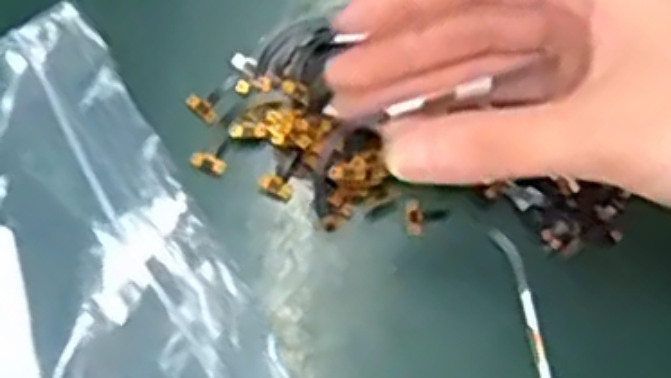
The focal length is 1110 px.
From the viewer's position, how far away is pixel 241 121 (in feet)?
1.130

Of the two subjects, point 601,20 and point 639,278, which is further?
point 639,278

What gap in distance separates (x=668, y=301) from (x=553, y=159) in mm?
84

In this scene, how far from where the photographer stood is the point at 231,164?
0.349 metres

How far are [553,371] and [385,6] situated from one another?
117 mm

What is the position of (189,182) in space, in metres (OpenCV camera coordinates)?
(-0.046, -0.002, 0.350)

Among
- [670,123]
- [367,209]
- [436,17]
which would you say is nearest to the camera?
[670,123]

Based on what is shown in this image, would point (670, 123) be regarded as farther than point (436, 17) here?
No

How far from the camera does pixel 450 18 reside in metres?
0.311

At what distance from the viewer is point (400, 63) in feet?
1.054

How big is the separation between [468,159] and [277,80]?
84 mm

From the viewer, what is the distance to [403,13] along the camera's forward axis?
30.6 cm

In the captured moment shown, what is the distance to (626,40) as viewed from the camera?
0.894 feet

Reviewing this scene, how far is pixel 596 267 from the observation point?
338mm

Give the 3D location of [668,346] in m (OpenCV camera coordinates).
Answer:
(0.097, 0.046, 0.331)

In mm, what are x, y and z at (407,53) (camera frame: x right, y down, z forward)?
(21, -39, 320)

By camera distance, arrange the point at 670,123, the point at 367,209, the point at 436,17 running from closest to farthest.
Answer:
the point at 670,123 < the point at 436,17 < the point at 367,209

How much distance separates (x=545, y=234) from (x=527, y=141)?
0.225 ft

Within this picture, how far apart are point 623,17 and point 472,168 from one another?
5.2 centimetres

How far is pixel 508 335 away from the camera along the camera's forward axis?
1.098 ft

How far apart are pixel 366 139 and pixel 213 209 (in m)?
0.055

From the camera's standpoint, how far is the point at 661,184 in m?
0.272

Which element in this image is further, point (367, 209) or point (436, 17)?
point (367, 209)
